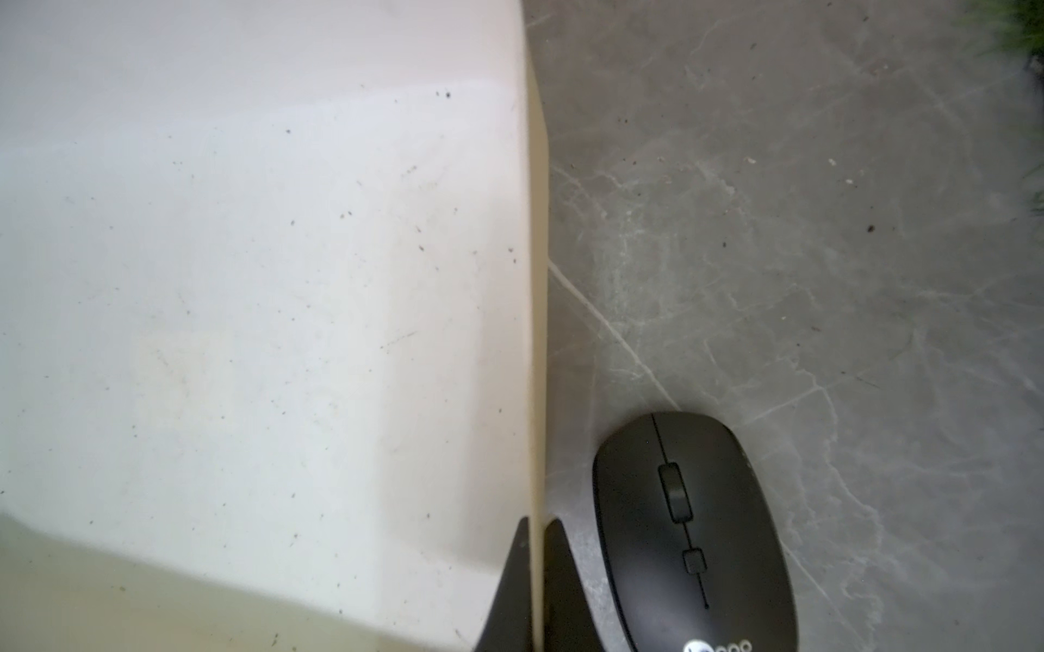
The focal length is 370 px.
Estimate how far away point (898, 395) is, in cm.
13.2
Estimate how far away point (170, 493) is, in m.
0.140
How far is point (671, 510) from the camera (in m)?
0.123
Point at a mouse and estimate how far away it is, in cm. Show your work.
Position in the image: (687, 528)
Opposite edges: (604, 559), (773, 521)
Span in the image = √((773 - 604)² + (559 - 521)²) = 173 px
Real span ≈ 5.7 cm
Depth = focal length × real span / span in the image = 370 × 5.7 / 173 = 12.2 cm
